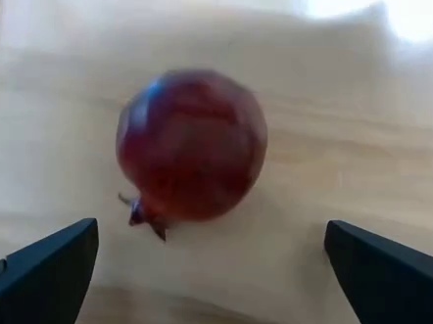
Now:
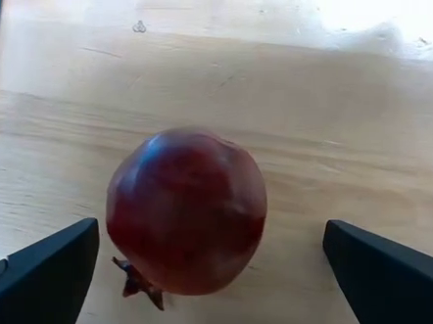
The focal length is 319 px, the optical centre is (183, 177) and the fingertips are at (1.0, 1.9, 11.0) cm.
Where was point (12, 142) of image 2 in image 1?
[16, 94]
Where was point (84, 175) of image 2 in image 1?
[90, 126]
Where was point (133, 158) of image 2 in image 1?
[142, 95]
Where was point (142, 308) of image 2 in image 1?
[145, 243]
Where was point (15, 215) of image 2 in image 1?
[19, 163]
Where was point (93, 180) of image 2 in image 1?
[98, 131]
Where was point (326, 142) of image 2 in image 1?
[319, 101]
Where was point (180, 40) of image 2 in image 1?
[185, 8]
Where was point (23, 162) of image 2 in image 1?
[27, 113]
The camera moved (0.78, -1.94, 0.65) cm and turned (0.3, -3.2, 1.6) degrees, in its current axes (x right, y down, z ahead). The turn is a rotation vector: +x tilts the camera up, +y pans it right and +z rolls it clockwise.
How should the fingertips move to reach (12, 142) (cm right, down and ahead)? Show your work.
Same point in image 1: (16, 94)
Lens distortion: small
Without the rotation = (16, 94) rotated by (-0.3, 3.2, -1.6) degrees = (36, 102)
Shift in y = 102 - 142 = -40 px
Pixels from centre = 102 - 177 = -75 px
Depth = (focal length * move down - pixels from centre * move ahead) / shift = (319 * (-1.94) - (-75) * 0.65) / (-40) = (-618.86 - (-48.75)) / (-40) = -570.11 / (-40) = 14.3 cm
Right of the camera = (x - centre x) * depth / focal length = (12 - 183) * 14.3 / 319 = -7.7 cm
Down from the camera = (y - centre y) * depth / focal length = (142 - 177) * 14.3 / 319 = -1.6 cm
From the fingertips = (right, down, depth) - fingertips = (-7.7, -1.6, 14.3) - (1.0, 1.9, 11.0) = (-8.7, -3.5, 3.3) cm
If I closed now, would that point be between the fingertips? no
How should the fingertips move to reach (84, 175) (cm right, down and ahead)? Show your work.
Same point in image 1: (90, 126)
Lens distortion: small
Without the rotation = (90, 126) rotated by (-0.3, 3.2, -1.6) degrees = (108, 131)
Shift in y = 131 - 175 = -44 px
Pixels from centre = 131 - 177 = -46 px
Depth = (focal length * move down - pixels from centre * move ahead) / shift = (319 * (-1.94) - (-46) * 0.65) / (-44) = (-618.86 - (-29.9)) / (-44) = -588.96 / (-44) = 13.4 cm
Right of the camera = (x - centre x) * depth / focal length = (84 - 183) * 13.4 / 319 = -4.2 cm
Down from the camera = (y - centre y) * depth / focal length = (175 - 177) * 13.4 / 319 = -0.1 cm
From the fingertips = (right, down, depth) - fingertips = (-4.2, -0.1, 13.4) - (1.0, 1.9, 11.0) = (-5.2, -2.0, 2.4) cm
If I closed now, would that point be between the fingertips? no
